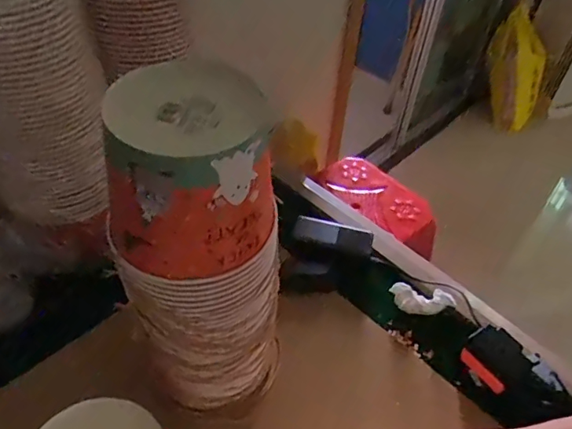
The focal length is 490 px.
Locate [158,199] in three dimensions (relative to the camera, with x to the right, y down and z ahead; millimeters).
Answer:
(-97, -12, 374)

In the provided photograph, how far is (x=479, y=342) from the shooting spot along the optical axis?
66.6cm

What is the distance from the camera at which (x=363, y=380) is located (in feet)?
2.346

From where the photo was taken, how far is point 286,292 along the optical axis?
2.443 feet

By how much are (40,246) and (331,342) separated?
0.433 m

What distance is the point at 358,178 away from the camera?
117.4 centimetres

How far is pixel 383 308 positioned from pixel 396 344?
0.177 feet

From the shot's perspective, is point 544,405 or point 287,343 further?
point 287,343

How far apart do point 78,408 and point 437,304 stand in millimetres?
496

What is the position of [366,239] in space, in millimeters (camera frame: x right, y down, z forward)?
(129, 40, 788)

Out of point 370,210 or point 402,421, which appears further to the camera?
point 370,210

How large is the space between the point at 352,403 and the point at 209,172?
1.613 ft

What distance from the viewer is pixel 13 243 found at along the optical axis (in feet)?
2.170

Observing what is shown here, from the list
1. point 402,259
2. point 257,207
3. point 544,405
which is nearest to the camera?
point 257,207

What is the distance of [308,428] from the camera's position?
71.5 centimetres

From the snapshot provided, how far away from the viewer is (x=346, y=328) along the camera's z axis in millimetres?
728

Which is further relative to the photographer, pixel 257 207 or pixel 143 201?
pixel 257 207

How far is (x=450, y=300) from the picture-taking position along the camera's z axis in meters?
0.728

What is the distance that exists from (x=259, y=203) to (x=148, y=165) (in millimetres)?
109

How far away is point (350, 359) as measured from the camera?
723 millimetres

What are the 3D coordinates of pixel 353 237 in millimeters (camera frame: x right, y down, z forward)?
(107, 37, 783)

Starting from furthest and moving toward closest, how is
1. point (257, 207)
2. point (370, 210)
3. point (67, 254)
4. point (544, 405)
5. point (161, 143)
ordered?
point (370, 210), point (67, 254), point (544, 405), point (257, 207), point (161, 143)

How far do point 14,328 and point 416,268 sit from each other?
59.2 cm
